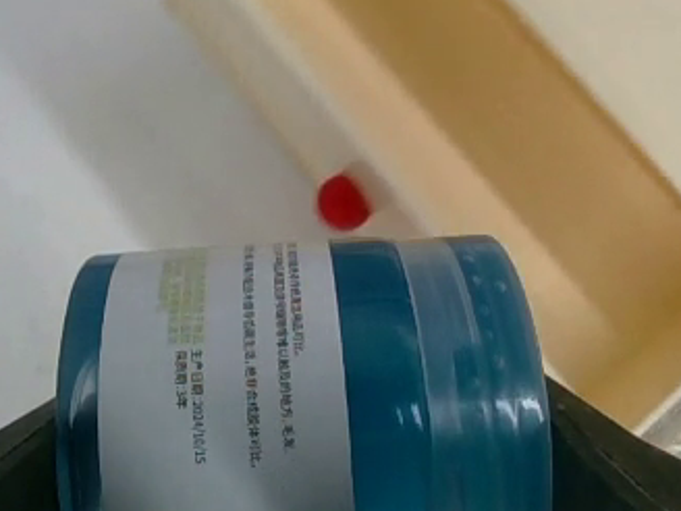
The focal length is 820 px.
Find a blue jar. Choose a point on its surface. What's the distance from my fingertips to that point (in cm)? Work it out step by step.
Where the fingertips would meet: pixel (318, 388), depth ≈ 14.9 cm
Blue jar: pixel (304, 431), depth ≈ 11.0 cm
Forward = object depth - fingertip depth = 11.0 - 14.9 = -3.9 cm
Right of the fingertips ≈ -0.1 cm
Down from the fingertips ≈ 0.1 cm
Total distance = sqrt(forward^2 + right^2 + down^2) = sqrt((-3.9)^2 + (-0.1)^2 + 0.1^2) = 3.9 cm
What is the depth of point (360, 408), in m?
0.11
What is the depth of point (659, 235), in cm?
31.7
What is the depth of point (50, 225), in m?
0.46
